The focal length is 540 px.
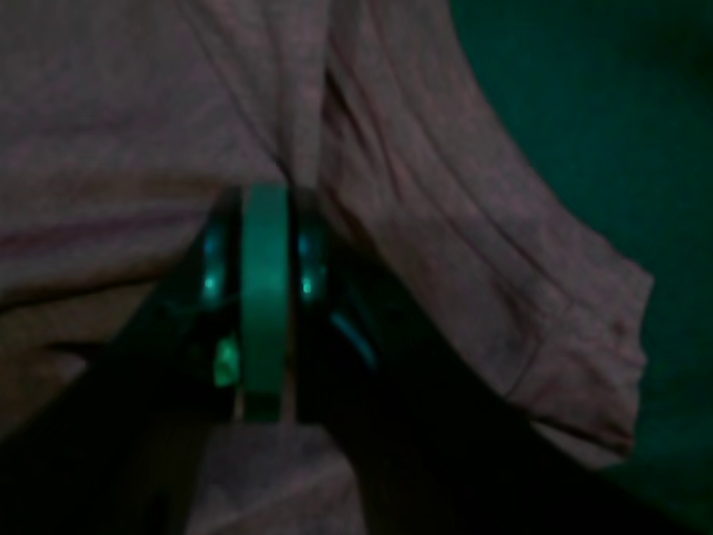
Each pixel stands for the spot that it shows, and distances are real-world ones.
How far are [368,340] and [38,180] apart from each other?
100 millimetres

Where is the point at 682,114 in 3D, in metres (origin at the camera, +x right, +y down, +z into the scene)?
(0.078, -0.037, 0.145)

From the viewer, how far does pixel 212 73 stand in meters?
0.13

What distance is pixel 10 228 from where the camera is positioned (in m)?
0.13

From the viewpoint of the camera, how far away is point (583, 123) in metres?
0.14

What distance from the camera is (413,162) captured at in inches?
5.61

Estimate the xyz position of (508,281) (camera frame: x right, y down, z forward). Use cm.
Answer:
(3.9, 0.4, 15.1)

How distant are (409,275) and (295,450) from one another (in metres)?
0.06

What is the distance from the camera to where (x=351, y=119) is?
0.14 m

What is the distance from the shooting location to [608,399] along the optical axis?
0.16 meters

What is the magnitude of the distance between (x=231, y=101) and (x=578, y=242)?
0.10m

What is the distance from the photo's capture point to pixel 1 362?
0.450 ft

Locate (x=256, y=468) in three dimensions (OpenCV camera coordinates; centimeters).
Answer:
(-2.9, 5.8, 15.5)

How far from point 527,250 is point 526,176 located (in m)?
0.02

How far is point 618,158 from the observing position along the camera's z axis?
0.15 metres

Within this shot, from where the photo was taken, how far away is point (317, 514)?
0.528 feet

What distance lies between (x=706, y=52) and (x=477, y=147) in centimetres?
5.7

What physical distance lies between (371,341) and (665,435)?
0.13 metres
